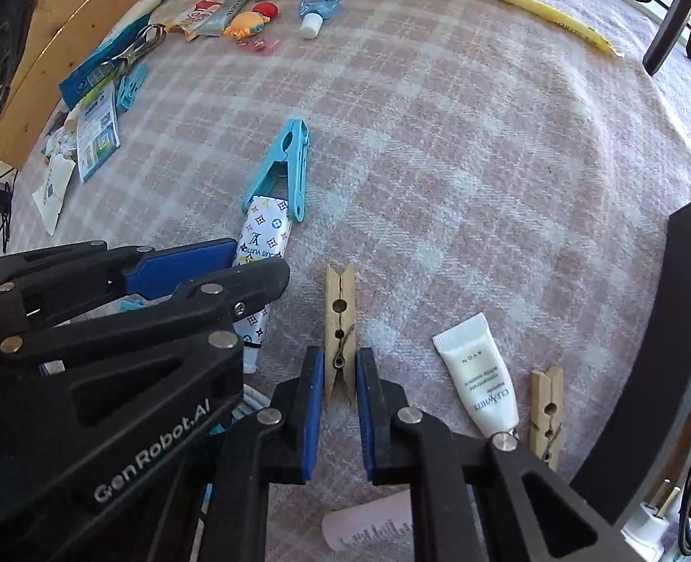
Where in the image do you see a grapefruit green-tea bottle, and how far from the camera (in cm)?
Not visible.

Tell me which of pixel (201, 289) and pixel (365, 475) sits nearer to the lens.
pixel (201, 289)

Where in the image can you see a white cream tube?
(481, 383)

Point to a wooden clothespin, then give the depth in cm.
(340, 332), 12 cm

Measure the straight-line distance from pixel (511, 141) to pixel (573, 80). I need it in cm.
8

